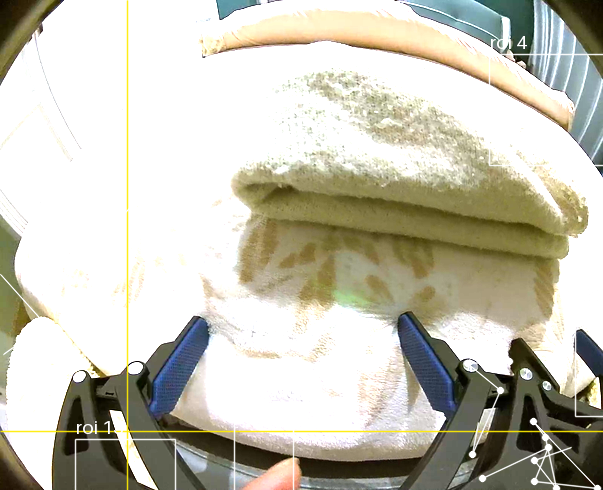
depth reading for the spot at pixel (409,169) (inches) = 3.3
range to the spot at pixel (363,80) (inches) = 3.4
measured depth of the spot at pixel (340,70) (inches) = 3.4
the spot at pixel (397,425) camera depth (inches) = 3.0
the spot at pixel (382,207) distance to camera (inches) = 4.0
